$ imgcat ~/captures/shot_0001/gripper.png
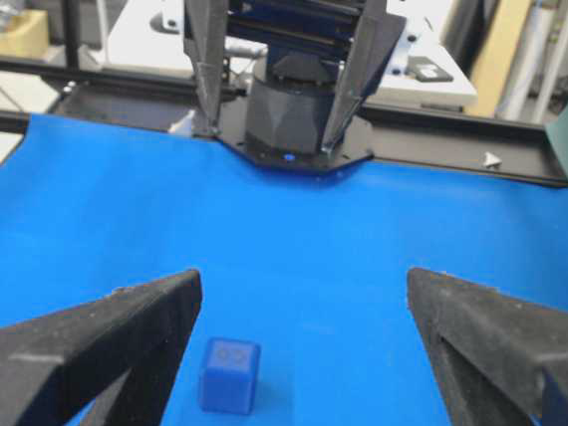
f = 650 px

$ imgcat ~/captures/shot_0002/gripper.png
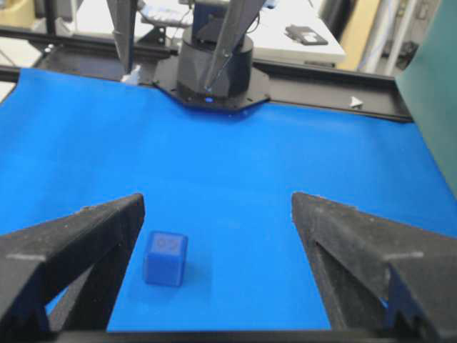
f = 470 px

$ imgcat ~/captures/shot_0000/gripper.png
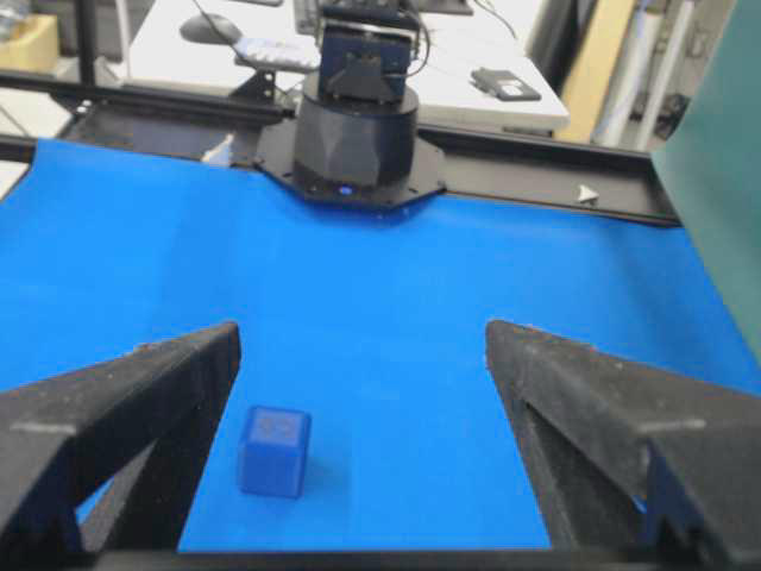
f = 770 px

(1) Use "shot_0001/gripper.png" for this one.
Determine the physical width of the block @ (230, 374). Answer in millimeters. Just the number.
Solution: 37
